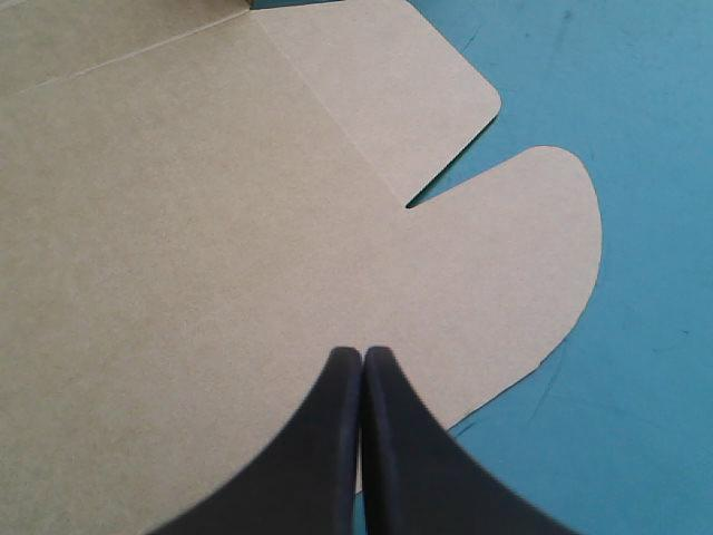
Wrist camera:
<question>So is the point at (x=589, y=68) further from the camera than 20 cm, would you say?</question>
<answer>yes</answer>
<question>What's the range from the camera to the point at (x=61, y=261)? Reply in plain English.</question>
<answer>The depth is 27.0 cm.</answer>
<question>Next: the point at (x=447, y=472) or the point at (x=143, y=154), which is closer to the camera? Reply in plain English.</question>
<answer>The point at (x=447, y=472) is closer.</answer>
